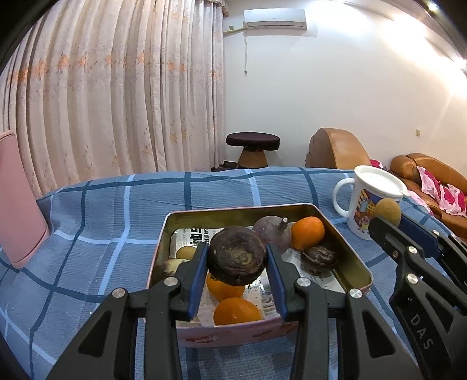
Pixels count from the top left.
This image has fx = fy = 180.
Operator: Give your best guess for how wide the wrinkled dark fruit at (237,250) is.
Robot: 3.6 cm, roughly.
Operator: What's the distance from my viewpoint to the wrinkled dark fruit at (237,250)?
Robot: Approximately 10.8 cm.
